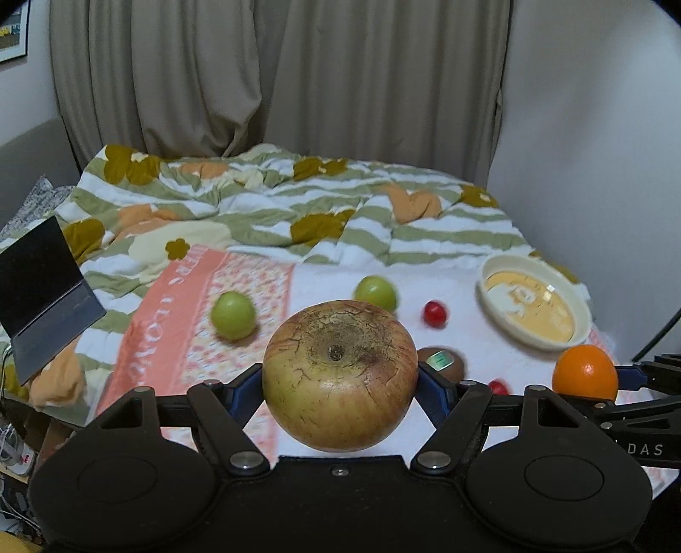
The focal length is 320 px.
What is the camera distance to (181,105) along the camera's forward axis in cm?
104.8

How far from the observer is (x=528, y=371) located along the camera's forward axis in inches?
13.51

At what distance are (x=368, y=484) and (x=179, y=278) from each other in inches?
16.53

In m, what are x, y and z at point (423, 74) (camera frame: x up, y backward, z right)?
(0.993, -1.138, 0.363)

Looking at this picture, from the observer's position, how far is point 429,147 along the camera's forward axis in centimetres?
142.8

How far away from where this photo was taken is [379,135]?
1343 millimetres

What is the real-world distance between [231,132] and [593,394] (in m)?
1.458

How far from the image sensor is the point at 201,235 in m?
0.760

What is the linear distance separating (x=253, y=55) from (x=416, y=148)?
0.881 metres

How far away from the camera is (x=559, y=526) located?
3.4 centimetres

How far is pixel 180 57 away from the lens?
89.9 cm

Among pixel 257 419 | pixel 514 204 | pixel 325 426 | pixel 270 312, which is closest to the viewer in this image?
pixel 325 426

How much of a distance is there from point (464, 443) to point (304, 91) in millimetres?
1474

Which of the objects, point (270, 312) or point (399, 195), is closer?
point (270, 312)

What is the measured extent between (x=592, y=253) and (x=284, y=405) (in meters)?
1.080

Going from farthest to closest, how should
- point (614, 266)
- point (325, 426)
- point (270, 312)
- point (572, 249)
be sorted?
1. point (572, 249)
2. point (614, 266)
3. point (270, 312)
4. point (325, 426)

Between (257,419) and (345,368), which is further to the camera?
(257,419)

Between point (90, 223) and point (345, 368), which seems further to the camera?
point (90, 223)

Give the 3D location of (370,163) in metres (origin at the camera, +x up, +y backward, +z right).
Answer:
(0.578, -1.294, 0.123)

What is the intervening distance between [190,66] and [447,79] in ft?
3.723

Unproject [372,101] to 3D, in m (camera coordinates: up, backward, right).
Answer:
(0.873, -1.233, 0.133)

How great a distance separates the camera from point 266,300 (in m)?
0.398

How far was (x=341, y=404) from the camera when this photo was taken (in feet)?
0.369
